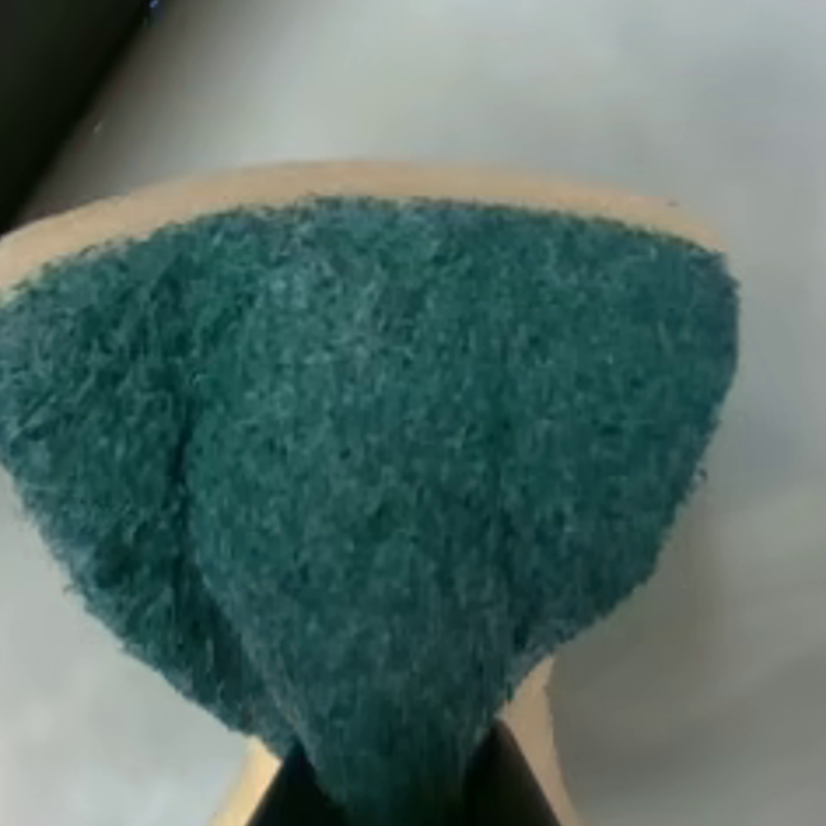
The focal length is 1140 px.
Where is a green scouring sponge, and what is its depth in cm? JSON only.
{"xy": [344, 379], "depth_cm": 7.5}
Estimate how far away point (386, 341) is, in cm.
7.5
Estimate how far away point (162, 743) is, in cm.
14.8
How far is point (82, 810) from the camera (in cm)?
14.8
